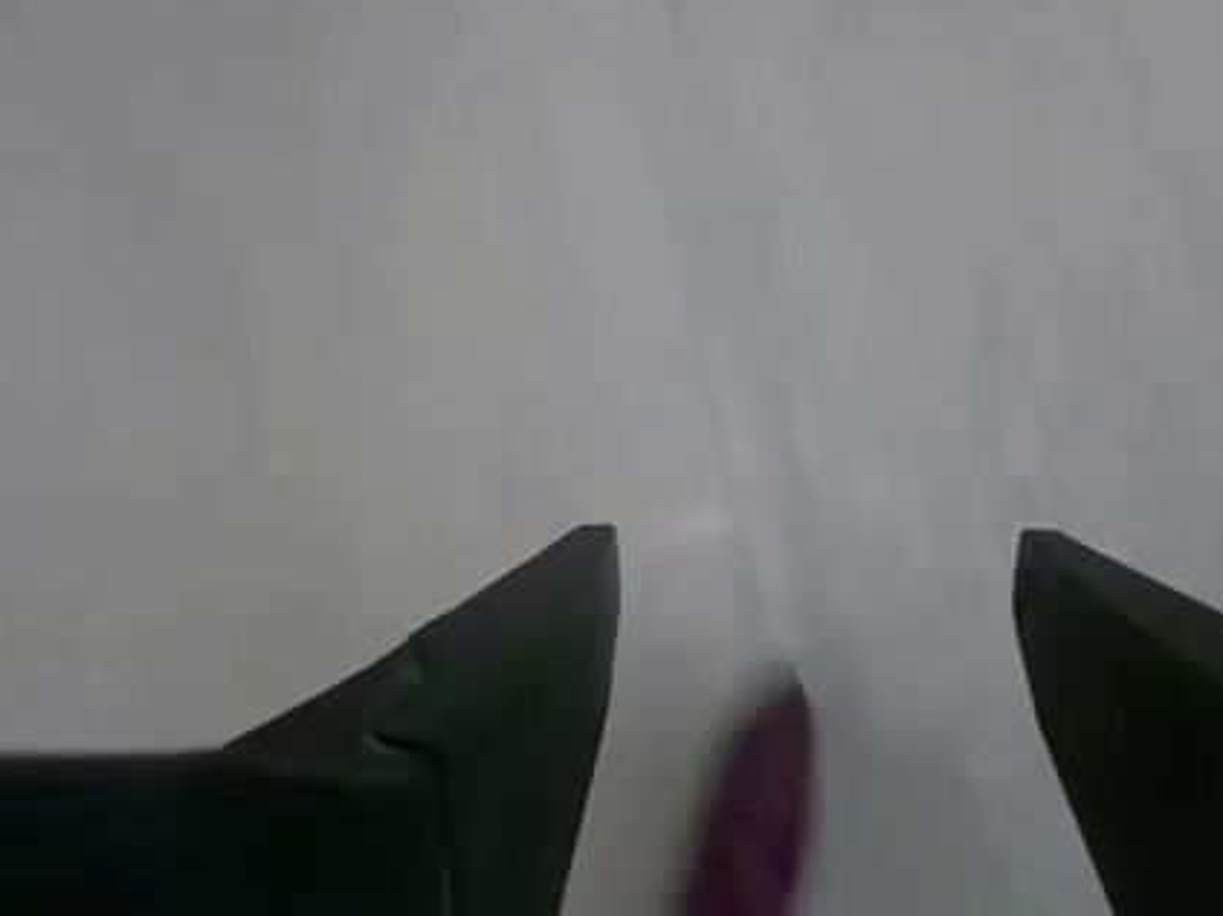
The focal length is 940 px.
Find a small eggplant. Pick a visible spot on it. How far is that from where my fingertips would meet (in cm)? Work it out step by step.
Where the fingertips would meet: at (825, 557), depth ≈ 10.9 cm
Small eggplant: at (757, 789), depth ≈ 14.4 cm
Ahead = object depth - fingertip depth = 14.4 - 10.9 = 3.5 cm
Right of the fingertips ≈ -0.7 cm
Down from the fingertips ≈ 4.2 cm
Total distance = √(ahead² + right² + down²) = √(3.5² + (-0.7)² + 4.2²) = 5.5 cm
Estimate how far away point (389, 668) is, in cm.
6.9
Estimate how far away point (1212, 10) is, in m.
0.22
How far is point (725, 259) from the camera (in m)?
0.18
